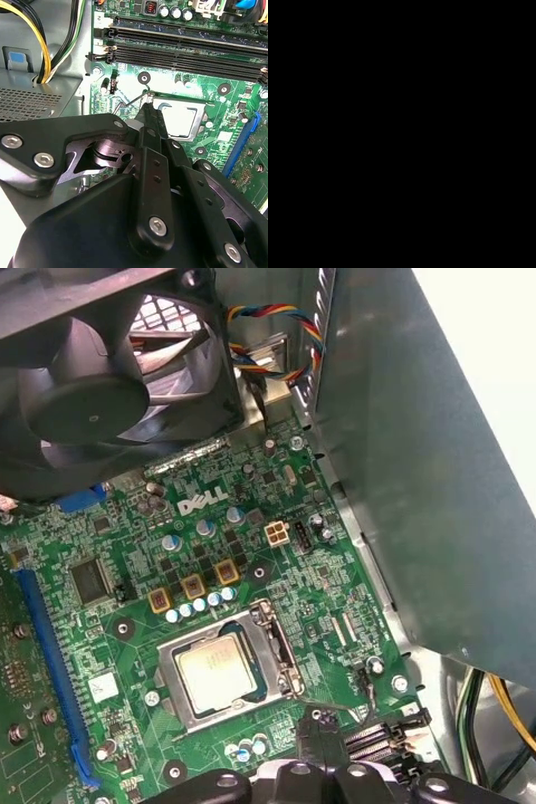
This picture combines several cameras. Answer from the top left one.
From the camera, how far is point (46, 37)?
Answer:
0.193 m
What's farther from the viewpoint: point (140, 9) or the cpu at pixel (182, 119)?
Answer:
The cpu at pixel (182, 119)
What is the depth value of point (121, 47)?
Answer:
0.182 m
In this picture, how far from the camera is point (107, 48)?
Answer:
0.174 m
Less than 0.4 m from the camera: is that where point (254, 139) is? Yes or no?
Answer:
Yes
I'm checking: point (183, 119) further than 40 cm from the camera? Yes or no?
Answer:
No
